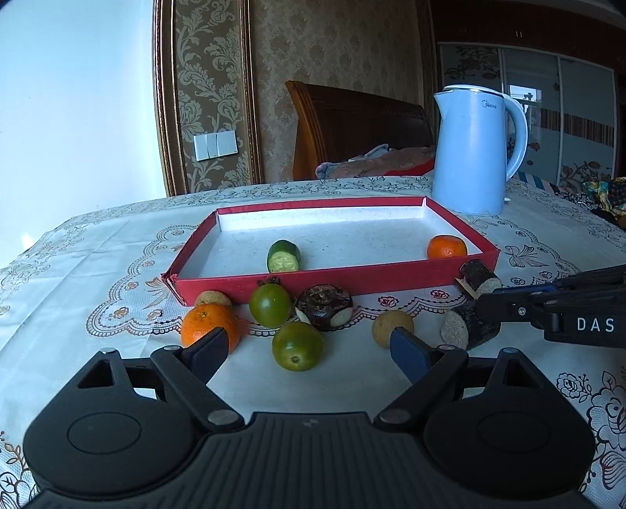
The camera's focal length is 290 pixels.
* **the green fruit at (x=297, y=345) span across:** 33 millimeters
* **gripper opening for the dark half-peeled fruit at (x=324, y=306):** 45 millimeters
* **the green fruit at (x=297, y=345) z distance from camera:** 178 millimeters
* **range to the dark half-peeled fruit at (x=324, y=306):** 217 millimeters
